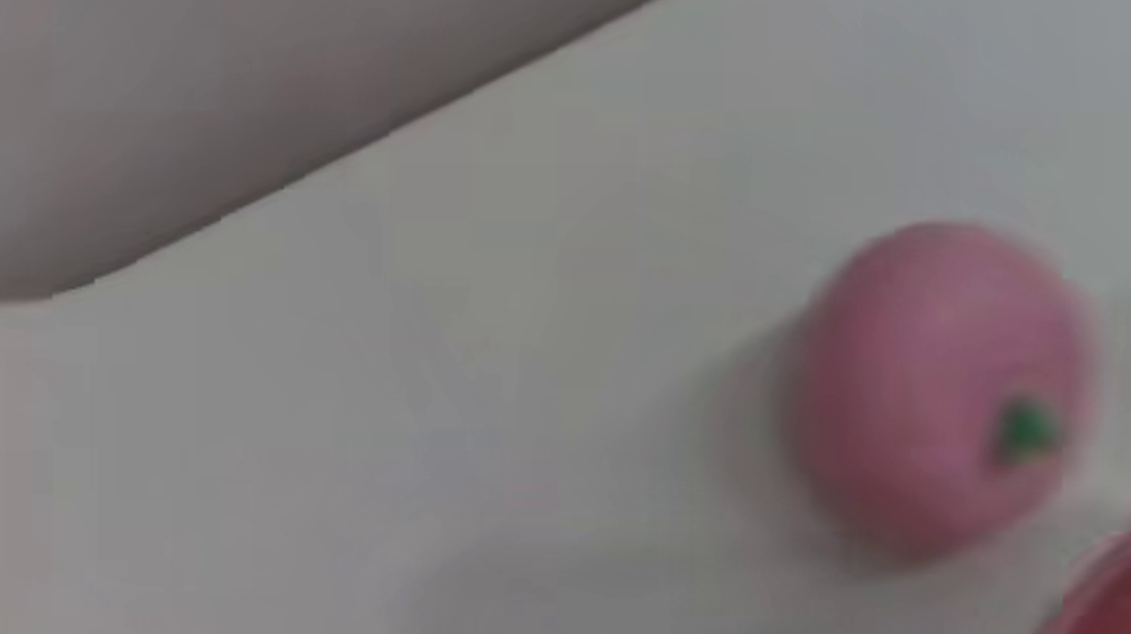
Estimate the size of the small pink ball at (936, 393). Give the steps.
Real span ≈ 6.7 cm
Endpoints: (868, 530), (1012, 243)
Span in the image = √((1012 - 868)² + (530 - 243)²) = 321 px
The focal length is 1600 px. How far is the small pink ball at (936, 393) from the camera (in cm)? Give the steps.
Depth = focal length · real span / span in the image = 1600 · 6.7 / 321 = 33.4 cm
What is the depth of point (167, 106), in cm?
40.4
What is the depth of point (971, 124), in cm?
40.4
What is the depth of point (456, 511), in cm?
35.9
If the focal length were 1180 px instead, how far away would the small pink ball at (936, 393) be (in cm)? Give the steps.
Depth = focal length · real span / span in the image = 1180 · 6.7 / 321 = 24.6 cm
